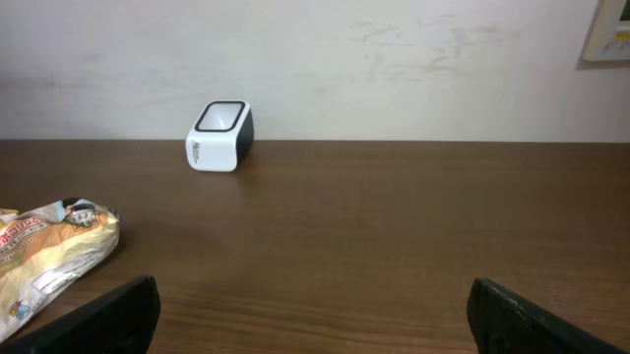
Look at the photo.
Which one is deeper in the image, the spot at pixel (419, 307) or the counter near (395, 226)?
counter near (395, 226)
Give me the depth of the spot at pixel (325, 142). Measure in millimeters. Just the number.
639
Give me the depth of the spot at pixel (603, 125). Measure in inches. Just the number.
22.3
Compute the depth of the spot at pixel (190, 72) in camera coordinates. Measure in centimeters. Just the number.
62.1
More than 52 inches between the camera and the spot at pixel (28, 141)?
no
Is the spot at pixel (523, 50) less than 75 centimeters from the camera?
yes
